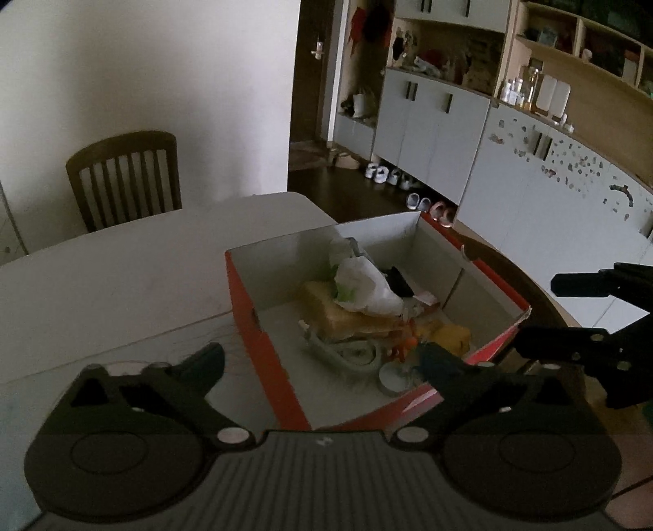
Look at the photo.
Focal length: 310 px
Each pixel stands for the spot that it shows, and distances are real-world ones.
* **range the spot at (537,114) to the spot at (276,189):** 167.7cm
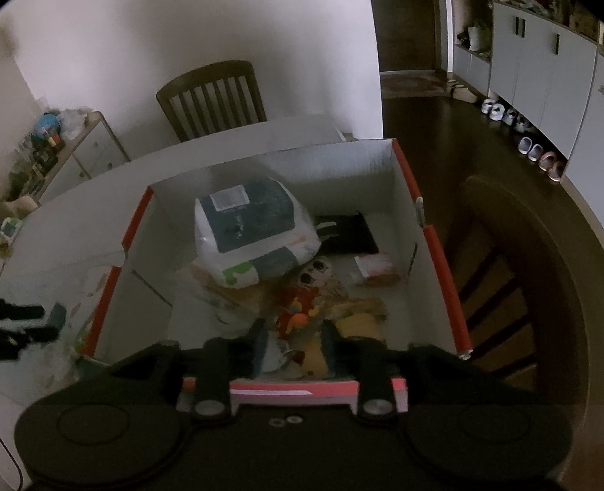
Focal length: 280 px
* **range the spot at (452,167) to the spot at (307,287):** 156.7cm
